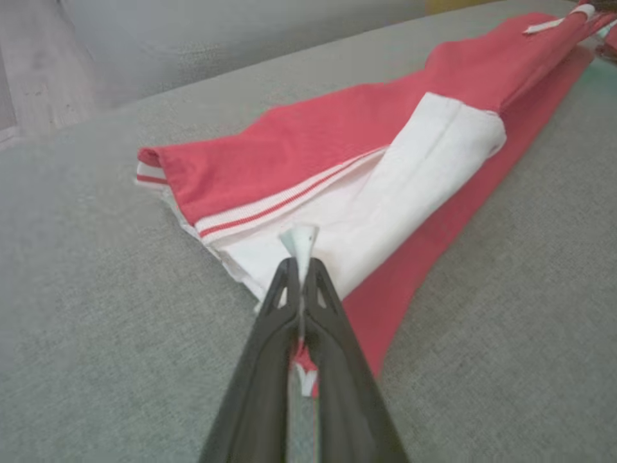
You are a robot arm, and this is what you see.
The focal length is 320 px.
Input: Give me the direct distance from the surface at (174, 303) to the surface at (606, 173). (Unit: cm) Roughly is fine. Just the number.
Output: 30
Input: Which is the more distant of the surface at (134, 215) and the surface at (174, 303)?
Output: surface at (134, 215)
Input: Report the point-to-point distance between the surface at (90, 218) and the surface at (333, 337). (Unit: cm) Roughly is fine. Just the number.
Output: 18
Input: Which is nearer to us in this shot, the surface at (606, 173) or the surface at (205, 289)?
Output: surface at (205, 289)
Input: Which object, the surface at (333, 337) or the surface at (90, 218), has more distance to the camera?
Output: surface at (90, 218)
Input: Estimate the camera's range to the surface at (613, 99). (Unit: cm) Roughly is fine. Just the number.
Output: 29
